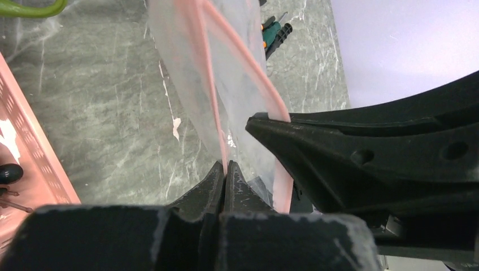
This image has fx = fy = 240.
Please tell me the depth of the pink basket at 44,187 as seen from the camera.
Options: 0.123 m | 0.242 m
0.242 m
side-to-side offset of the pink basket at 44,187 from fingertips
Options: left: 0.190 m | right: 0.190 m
left: 0.190 m
